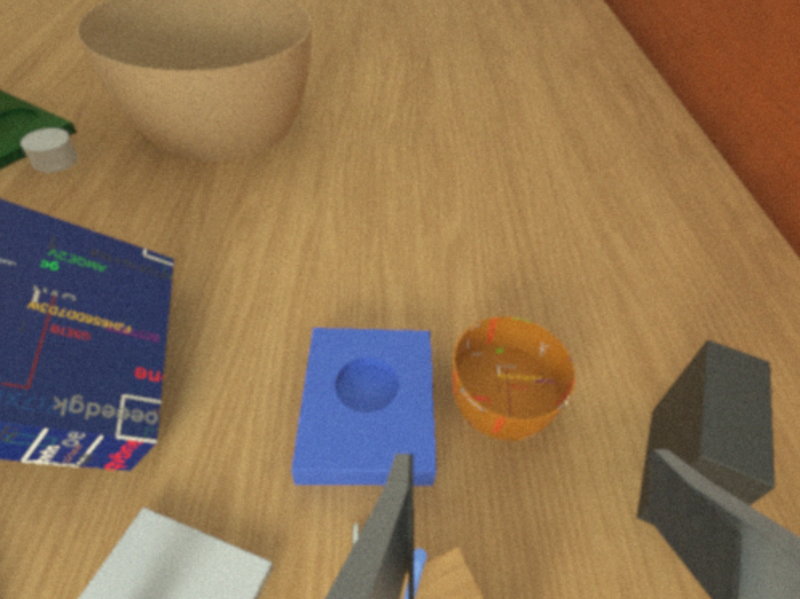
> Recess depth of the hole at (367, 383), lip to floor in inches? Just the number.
0.4
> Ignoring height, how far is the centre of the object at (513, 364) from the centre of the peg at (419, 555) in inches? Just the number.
5.7
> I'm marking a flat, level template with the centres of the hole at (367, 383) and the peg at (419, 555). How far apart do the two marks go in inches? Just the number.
4.8
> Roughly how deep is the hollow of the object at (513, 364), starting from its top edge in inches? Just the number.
1.0
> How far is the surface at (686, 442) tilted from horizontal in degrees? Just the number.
90
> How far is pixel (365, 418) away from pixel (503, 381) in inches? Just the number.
3.8
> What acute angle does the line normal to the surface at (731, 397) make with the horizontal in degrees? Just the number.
90
